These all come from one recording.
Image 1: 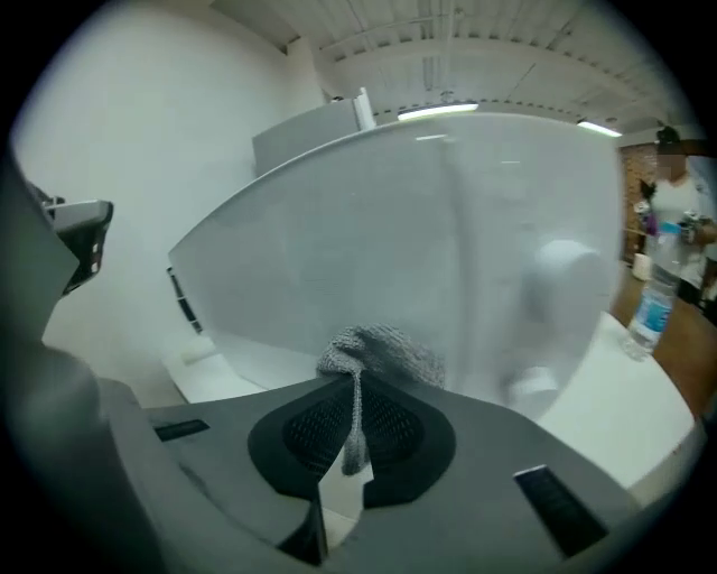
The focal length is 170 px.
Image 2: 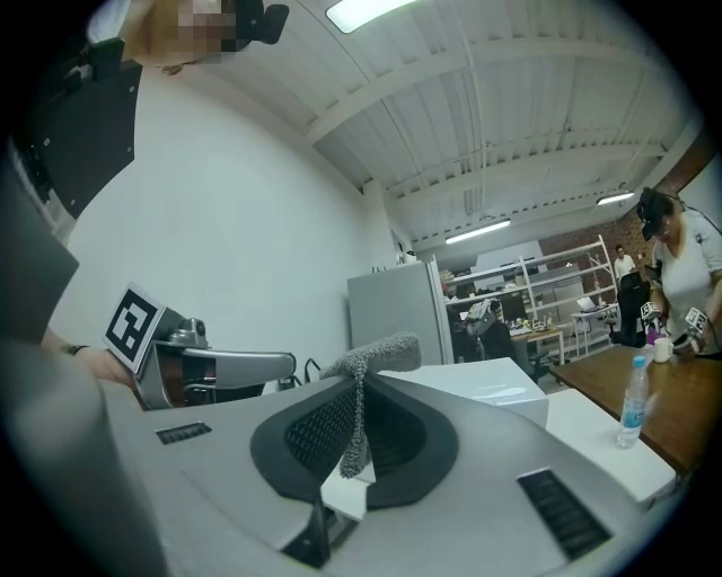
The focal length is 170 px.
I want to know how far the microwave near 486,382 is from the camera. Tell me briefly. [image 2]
Somewhere near 0.355 m.

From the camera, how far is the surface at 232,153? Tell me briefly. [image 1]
Approximately 0.638 m.

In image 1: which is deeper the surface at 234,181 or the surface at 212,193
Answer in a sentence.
The farther one is the surface at 234,181.

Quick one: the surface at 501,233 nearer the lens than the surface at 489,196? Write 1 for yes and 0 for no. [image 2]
0

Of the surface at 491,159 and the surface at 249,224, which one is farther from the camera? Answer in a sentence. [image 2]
That would be the surface at 491,159.

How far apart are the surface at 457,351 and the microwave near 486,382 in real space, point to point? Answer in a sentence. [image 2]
The distance is about 2.257 m.

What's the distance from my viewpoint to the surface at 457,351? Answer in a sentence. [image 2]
It's 2.211 m away.

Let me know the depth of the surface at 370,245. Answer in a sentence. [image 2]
It's about 1.988 m away.

